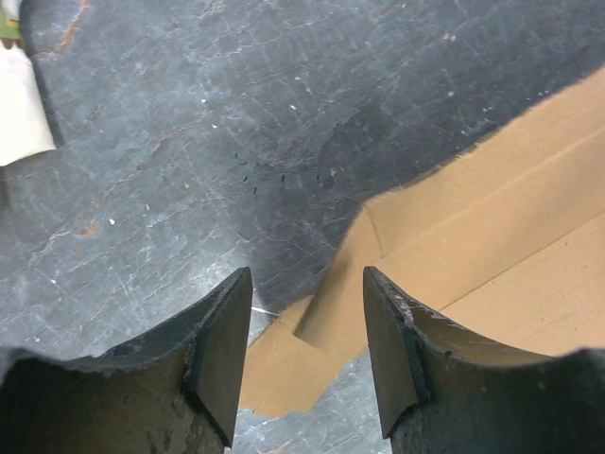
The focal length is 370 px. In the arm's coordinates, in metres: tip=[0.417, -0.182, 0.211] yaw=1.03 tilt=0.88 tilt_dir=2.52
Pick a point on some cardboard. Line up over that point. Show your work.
Cardboard: pixel (536, 283)
Spot straight below the gripper: (283, 247)
Error right in the image ≈ 0.248 m
Error up in the image ≈ -0.038 m
Image right, in the arm's axes = (cos(yaw), sin(yaw)) = (cos(1.03), sin(1.03)) = (0.515, 0.857)
Image up, in the arm's axes = (-sin(yaw), cos(yaw)) = (-0.857, 0.515)
Move = error right * image right + error up * image up = 0.248 * (0.515, 0.857) + (-0.038) * (-0.857, 0.515) = (0.160, 0.193) m
Target = tip + move = (0.417, -0.182) + (0.160, 0.193) = (0.577, 0.011) m
Distance to move = sqrt(0.160^2 + 0.193^2) = 0.251 m
Lined up to begin with (within 0.02 m)? 0.251 >= 0.02, so no
